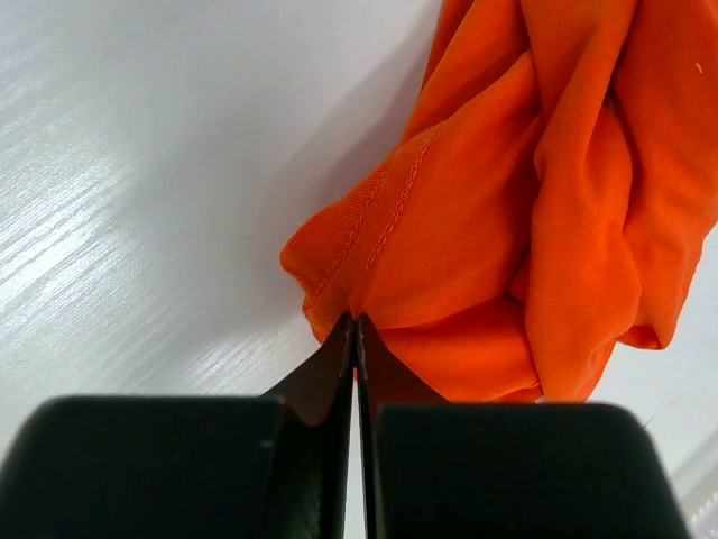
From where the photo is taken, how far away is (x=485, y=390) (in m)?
0.167

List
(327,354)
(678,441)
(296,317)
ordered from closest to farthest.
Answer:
(327,354) < (296,317) < (678,441)

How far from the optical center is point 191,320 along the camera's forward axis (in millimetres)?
157

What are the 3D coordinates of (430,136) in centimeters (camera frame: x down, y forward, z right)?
(-4.2, 14.1, 2.2)

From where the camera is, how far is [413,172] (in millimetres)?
140

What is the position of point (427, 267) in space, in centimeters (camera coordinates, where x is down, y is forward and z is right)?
(0.0, 15.0, 2.3)

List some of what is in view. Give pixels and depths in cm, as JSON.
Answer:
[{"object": "orange shirt", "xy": [527, 225], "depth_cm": 15.9}]

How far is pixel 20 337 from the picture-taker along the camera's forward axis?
0.137 metres

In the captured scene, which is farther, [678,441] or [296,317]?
[678,441]

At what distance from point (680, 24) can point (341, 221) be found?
115mm

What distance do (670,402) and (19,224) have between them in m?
0.383

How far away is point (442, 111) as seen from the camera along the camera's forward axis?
0.156 meters

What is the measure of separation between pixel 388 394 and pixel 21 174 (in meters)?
0.124

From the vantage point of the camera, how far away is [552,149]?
0.139m

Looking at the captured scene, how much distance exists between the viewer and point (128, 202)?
13.9cm

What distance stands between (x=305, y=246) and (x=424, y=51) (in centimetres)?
8.8

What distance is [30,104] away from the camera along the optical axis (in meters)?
0.123
